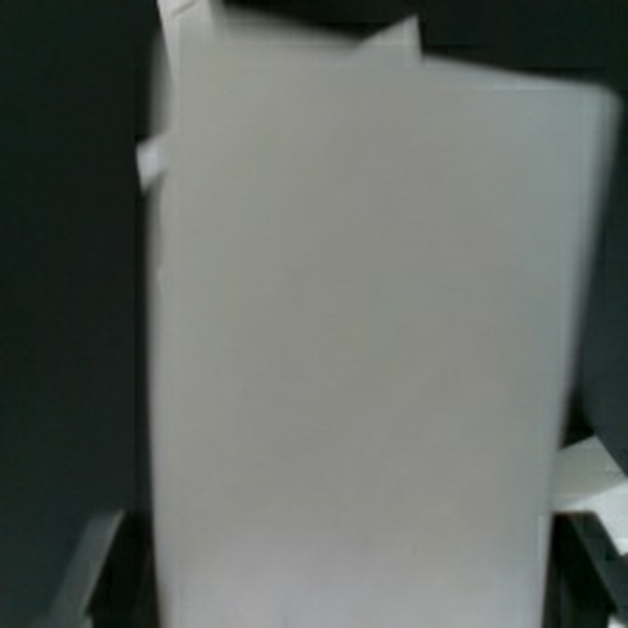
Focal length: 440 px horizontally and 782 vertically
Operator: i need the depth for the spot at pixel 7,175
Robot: 20.7 centimetres
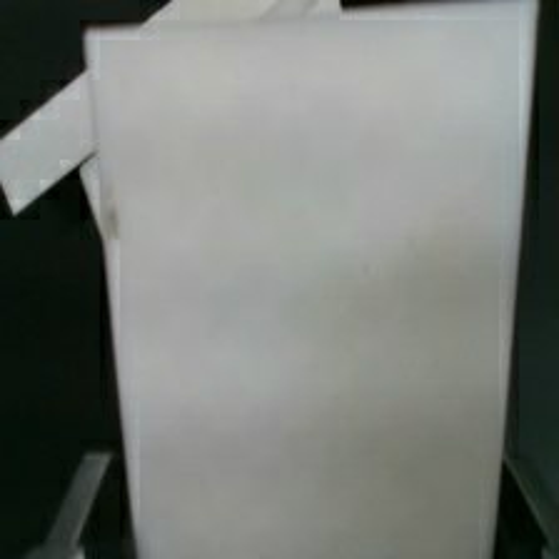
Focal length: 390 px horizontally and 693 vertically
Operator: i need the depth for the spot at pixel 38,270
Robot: 23.3 centimetres
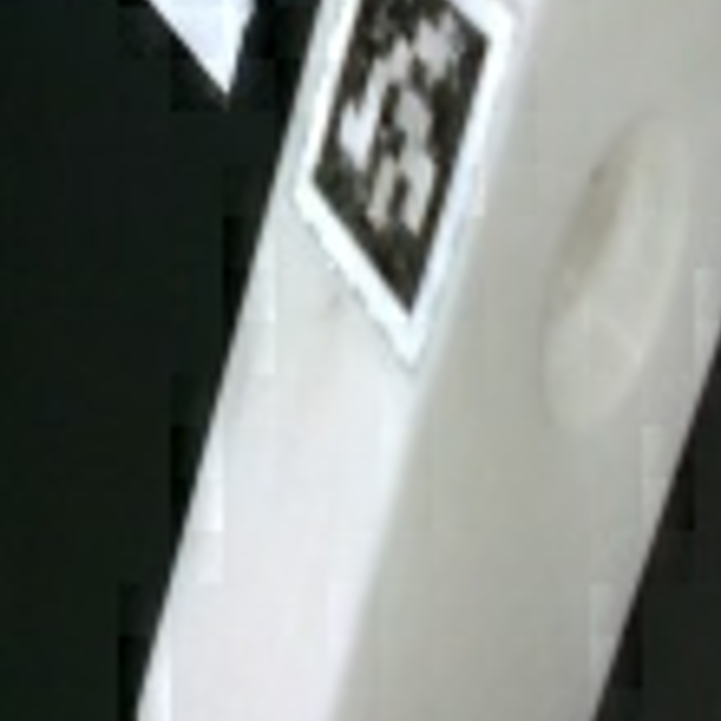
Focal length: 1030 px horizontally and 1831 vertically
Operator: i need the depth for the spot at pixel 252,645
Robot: 13.0 centimetres
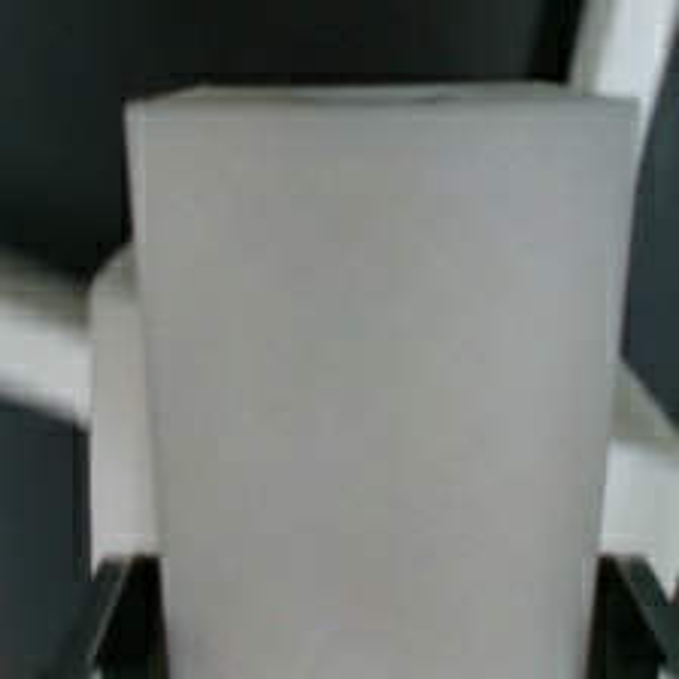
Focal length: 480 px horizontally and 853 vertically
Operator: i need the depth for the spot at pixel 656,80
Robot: 17.6 centimetres
